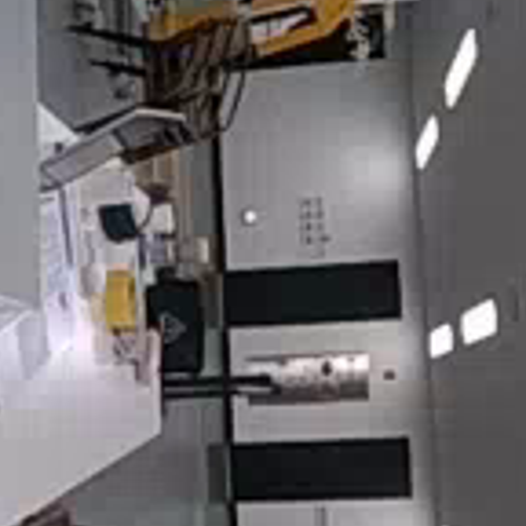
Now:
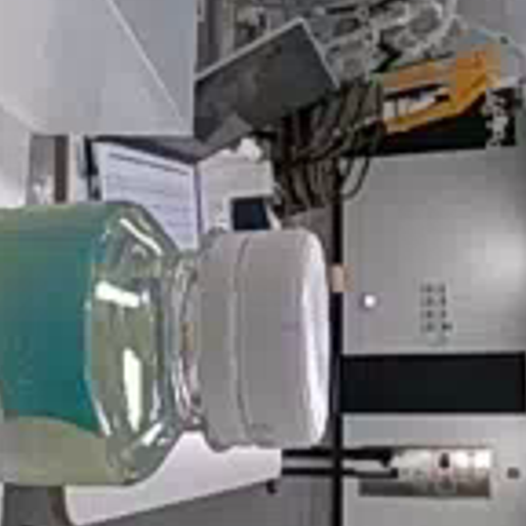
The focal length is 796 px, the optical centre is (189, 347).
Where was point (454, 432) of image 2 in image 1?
[334, 340]
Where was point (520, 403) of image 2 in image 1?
[394, 309]
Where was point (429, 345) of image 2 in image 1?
[309, 257]
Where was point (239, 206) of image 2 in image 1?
[107, 213]
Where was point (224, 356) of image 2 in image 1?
out of view
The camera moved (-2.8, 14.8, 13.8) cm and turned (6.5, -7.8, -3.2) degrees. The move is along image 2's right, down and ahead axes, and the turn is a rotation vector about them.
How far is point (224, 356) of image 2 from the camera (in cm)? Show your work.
In image 1: out of view, so can't triangulate
Depth by eye ≈ 13.6 cm
